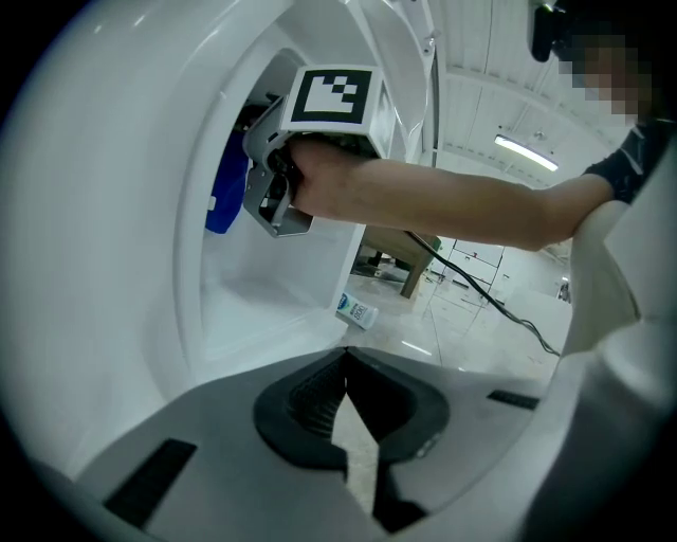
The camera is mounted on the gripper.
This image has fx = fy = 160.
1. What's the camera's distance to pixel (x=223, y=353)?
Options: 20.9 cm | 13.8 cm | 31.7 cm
13.8 cm
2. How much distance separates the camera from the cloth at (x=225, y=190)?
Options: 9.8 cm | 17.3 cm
17.3 cm
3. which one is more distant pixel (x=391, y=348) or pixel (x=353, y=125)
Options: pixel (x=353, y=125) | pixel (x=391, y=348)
pixel (x=391, y=348)
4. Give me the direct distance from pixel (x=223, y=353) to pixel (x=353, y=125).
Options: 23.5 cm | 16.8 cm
23.5 cm
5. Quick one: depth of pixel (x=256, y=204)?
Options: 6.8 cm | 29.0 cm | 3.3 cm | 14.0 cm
14.0 cm
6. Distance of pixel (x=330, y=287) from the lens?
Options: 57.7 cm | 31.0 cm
31.0 cm
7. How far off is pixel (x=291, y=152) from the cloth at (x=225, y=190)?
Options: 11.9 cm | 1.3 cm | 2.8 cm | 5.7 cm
11.9 cm
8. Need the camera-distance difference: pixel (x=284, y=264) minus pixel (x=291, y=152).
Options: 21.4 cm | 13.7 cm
21.4 cm
